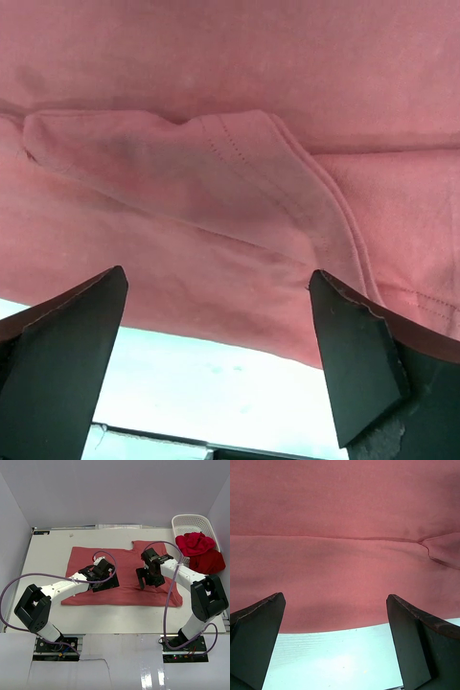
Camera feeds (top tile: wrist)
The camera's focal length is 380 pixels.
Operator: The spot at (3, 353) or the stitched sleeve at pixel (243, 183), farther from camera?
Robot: My answer is the stitched sleeve at pixel (243, 183).
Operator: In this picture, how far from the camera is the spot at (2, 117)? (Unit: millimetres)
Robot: I'd estimate 156 millimetres.
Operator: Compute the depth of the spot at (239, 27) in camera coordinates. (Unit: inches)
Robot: Close to 5.3 inches.
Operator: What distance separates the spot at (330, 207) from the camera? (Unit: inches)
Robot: It's about 6.3 inches away.
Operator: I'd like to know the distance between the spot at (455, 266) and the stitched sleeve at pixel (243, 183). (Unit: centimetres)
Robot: Just about 11.9 centimetres.
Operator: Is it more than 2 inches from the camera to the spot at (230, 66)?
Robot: yes
